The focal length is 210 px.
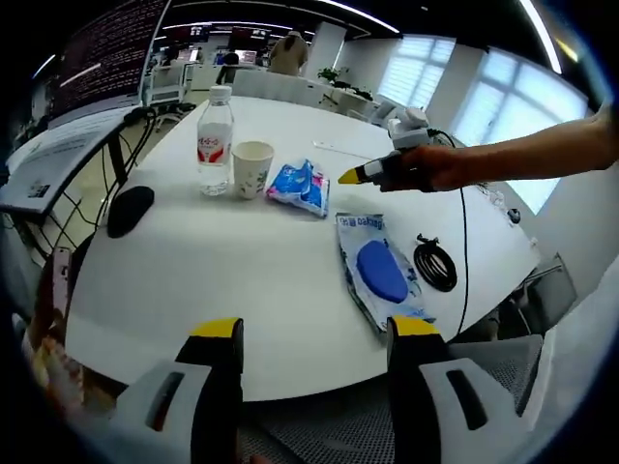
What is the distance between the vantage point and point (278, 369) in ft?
0.55

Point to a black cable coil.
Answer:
(435, 266)

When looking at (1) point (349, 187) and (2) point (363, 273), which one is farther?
(1) point (349, 187)

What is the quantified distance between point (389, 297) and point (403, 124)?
266mm

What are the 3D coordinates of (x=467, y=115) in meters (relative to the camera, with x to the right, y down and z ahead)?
(2.080, -1.570, 1.877)

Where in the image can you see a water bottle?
(216, 142)

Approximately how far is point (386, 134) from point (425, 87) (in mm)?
2723

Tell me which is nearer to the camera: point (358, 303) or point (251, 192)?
point (358, 303)

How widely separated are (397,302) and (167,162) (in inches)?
19.59

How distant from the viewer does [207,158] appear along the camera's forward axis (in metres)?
0.25

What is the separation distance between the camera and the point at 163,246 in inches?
8.51

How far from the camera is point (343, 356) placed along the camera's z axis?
19.5 cm

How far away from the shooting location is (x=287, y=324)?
206mm

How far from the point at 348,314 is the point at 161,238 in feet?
0.89

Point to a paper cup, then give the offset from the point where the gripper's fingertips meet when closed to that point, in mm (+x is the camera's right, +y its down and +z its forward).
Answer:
(252, 168), offset (-90, -141, 159)

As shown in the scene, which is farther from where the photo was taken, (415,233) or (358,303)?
(415,233)

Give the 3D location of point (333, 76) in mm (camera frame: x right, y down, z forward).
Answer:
(308, -2710, 2860)

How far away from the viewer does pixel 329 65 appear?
4.30 meters

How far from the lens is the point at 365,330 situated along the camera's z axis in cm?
22.5

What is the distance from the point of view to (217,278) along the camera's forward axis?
21.6 cm

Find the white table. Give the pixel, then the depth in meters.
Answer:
[193,280], 0.203 meters
